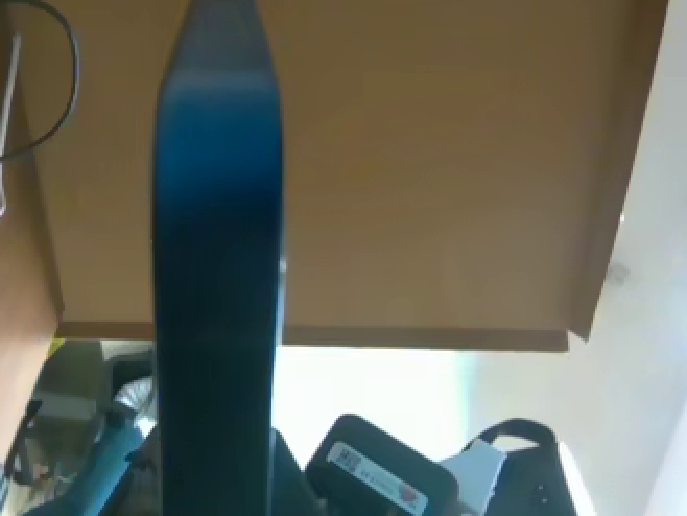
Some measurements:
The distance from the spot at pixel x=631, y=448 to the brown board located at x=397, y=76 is 310 centimeters.
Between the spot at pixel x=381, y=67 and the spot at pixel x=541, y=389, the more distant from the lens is the spot at pixel x=541, y=389.
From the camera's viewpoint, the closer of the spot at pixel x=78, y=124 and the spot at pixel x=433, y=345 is the spot at pixel x=78, y=124.
